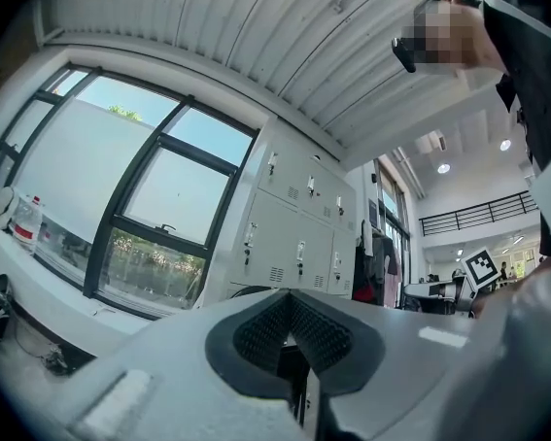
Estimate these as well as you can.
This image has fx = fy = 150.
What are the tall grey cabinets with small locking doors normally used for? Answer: Storing personal belongings
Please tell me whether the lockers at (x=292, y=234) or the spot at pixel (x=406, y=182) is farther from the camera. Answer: Given the lockers at (x=292, y=234) and the spot at pixel (x=406, y=182), the farther one from the lens is the spot at pixel (x=406, y=182).
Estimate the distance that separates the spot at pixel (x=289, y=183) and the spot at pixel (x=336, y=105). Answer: As the crow flies, the spot at pixel (x=289, y=183) to the spot at pixel (x=336, y=105) is 1.45 m.
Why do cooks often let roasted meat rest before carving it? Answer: Resting helps the meat keep more of its juices when it is cut.
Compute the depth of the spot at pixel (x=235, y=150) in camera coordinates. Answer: The camera is separated from the spot at pixel (x=235, y=150) by 1.54 m.
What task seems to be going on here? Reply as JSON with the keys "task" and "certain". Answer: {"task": "unclear; a gripper is held close to a pale surface in a bright room", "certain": false}
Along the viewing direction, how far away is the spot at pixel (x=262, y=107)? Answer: The spot at pixel (x=262, y=107) appears at a camera distance of 1.43 m.
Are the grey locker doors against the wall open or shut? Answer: The locker doors are shut.
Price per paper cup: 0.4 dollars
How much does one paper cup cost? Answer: 0.4 dollars
